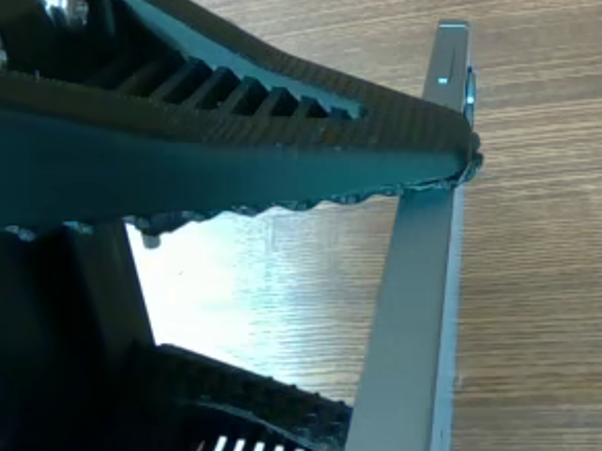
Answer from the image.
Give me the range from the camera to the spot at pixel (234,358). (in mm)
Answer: About 371 mm.
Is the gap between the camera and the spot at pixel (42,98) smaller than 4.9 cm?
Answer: No.
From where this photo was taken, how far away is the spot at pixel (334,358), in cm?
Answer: About 35.2 cm.
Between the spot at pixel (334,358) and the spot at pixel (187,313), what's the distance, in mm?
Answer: About 89 mm.
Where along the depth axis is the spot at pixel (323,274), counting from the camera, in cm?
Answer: About 36.7 cm.
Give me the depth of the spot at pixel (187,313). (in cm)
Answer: About 38.8 cm.
